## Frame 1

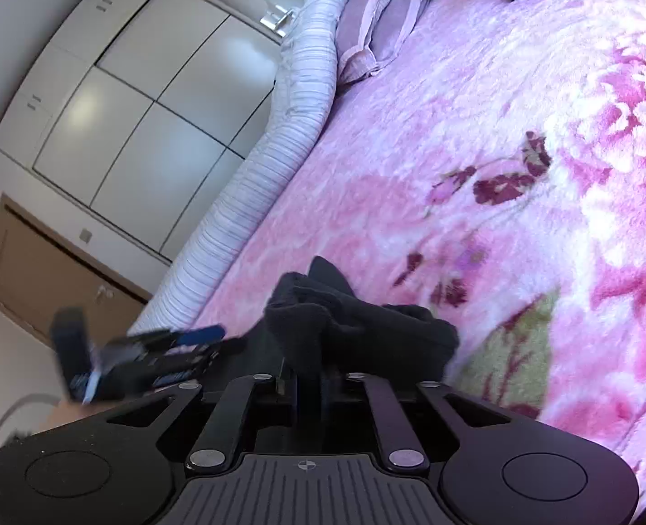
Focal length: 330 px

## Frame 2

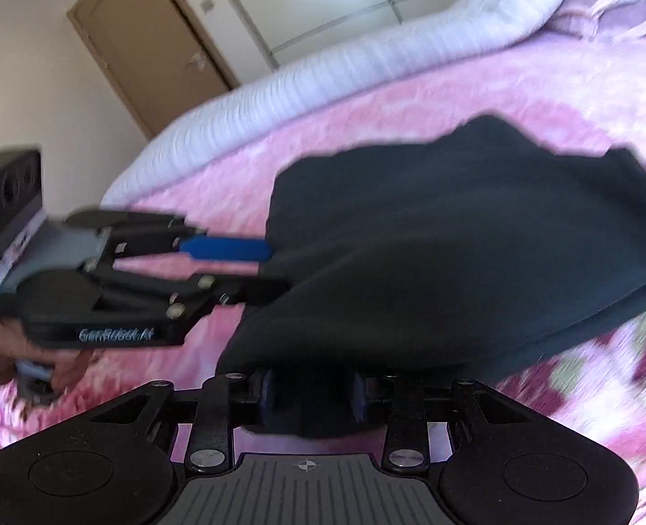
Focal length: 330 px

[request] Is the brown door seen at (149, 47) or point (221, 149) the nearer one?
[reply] point (221, 149)
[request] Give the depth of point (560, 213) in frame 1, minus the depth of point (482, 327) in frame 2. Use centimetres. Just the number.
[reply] 2.8
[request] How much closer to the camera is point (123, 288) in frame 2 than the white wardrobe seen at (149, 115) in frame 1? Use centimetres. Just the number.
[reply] 168.4
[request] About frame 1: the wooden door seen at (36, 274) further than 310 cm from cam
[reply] no
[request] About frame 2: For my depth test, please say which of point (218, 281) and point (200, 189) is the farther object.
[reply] point (200, 189)
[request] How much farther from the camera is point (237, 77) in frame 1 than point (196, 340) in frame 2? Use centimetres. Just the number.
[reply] 172.8
